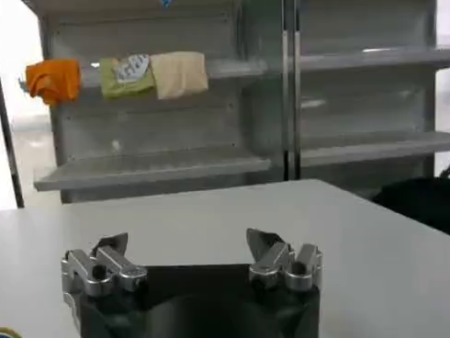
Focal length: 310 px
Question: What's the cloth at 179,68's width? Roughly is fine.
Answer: 186 millimetres.

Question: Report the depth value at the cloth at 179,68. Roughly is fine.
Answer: 1093 millimetres.

